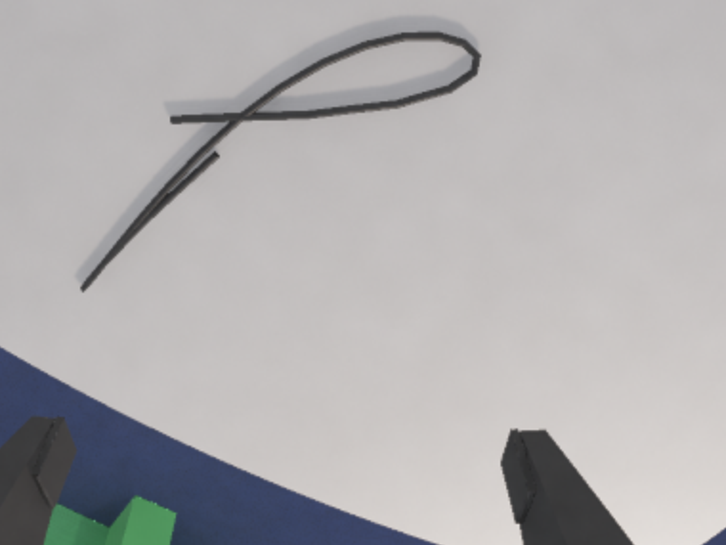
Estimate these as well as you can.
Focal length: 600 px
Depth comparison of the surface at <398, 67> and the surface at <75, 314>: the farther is the surface at <75, 314>.
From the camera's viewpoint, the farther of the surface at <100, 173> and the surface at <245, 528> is the surface at <245, 528>.
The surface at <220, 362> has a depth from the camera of 26.6 cm.
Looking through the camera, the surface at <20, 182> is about 21.3 cm away.
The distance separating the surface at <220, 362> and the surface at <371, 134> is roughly 12.6 cm.
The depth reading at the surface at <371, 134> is 21.1 cm.
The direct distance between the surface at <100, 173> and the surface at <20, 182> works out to 3.8 cm.
